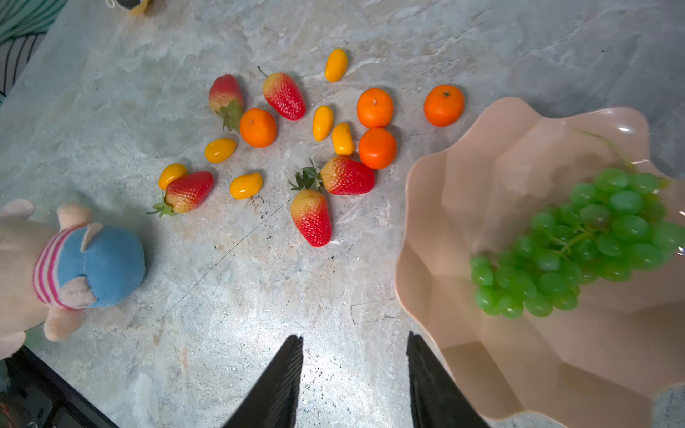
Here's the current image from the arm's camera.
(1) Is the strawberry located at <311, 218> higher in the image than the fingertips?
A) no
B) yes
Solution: B) yes
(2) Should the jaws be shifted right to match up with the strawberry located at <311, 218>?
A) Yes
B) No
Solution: B) No
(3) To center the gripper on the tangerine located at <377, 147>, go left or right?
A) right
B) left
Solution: A) right
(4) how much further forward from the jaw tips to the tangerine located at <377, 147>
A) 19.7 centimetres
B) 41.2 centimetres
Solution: A) 19.7 centimetres
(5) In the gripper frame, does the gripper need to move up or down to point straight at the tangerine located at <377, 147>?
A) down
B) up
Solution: B) up
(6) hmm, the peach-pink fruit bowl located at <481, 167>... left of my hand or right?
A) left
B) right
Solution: B) right
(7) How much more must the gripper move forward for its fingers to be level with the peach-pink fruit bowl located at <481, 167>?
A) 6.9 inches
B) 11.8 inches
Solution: A) 6.9 inches
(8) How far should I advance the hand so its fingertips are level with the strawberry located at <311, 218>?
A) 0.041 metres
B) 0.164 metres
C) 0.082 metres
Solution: B) 0.164 metres
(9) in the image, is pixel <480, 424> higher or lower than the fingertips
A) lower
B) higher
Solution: A) lower
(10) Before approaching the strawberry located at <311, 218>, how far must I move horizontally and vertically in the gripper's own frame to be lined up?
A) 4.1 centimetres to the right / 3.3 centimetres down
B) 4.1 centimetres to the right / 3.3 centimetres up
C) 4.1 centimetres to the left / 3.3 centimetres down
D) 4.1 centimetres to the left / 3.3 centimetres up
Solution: C) 4.1 centimetres to the left / 3.3 centimetres down
